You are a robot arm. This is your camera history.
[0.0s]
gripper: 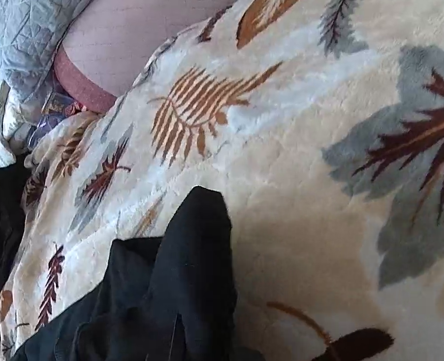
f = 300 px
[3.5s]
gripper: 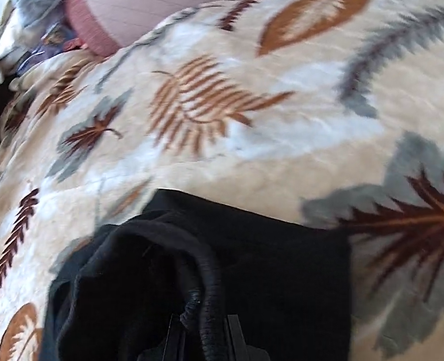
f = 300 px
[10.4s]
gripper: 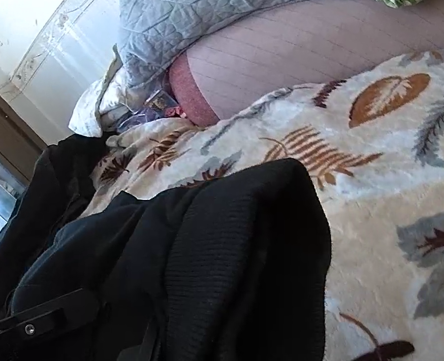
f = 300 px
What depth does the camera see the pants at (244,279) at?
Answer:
around 7.5 cm
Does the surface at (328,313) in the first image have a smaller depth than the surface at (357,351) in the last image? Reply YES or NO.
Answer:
YES
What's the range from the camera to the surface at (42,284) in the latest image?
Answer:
around 13.4 cm
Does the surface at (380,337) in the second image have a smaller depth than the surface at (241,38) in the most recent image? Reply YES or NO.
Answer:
YES
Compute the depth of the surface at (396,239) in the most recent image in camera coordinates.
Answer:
around 22.3 cm
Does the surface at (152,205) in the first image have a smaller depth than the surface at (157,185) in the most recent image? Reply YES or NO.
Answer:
YES
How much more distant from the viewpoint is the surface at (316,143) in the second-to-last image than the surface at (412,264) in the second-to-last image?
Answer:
around 7.1 cm
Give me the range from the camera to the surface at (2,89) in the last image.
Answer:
around 110.9 cm
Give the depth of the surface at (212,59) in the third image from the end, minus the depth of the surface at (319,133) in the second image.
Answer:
10.0 cm
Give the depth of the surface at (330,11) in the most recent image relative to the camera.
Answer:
around 48.1 cm
